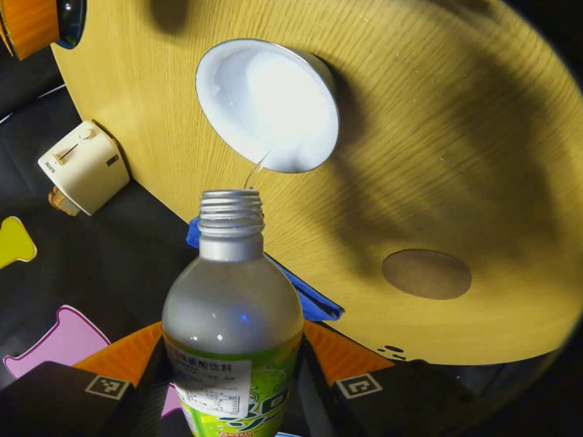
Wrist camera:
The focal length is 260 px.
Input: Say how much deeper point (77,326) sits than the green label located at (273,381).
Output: Around 20.6 centimeters.
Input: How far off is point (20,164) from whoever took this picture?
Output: Around 31.1 centimeters.
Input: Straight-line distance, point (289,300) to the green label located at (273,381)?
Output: Around 3.9 centimeters.
